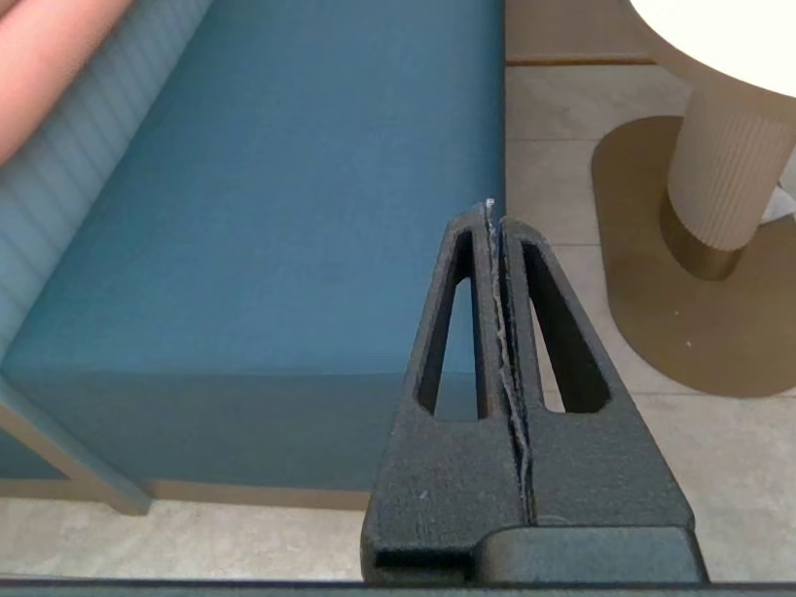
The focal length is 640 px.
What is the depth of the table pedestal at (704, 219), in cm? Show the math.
Physical size ~ 46.4 cm
Endpoints: (686, 116), (736, 395)
Size in pixels = sqrt((736 - 686)**2 + (395 - 116)**2) = 283 px
Depth = focal length * physical size / size in pixels = 640 * 46.4 / 283 = 104.9 cm
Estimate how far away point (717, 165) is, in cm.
99.0
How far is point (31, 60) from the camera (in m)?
0.593
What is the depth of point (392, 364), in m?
0.586
